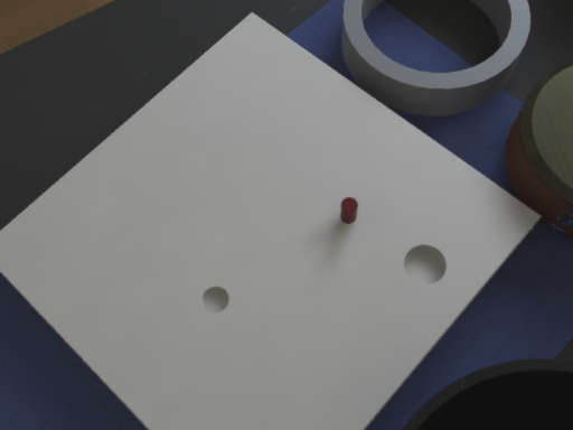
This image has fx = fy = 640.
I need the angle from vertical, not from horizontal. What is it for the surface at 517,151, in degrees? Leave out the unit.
1
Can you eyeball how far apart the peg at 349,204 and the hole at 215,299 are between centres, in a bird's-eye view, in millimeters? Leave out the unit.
70
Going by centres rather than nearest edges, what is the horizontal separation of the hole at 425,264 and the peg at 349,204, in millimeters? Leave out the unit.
40
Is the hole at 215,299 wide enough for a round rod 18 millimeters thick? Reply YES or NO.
NO
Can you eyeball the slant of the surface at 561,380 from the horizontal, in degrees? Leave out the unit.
80
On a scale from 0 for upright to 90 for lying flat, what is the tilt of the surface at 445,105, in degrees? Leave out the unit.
0
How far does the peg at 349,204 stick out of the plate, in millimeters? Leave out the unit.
12
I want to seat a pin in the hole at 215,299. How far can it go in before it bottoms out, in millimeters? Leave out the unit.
4
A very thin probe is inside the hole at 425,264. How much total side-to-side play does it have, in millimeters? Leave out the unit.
18
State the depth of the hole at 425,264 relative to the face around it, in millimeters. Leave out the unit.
5
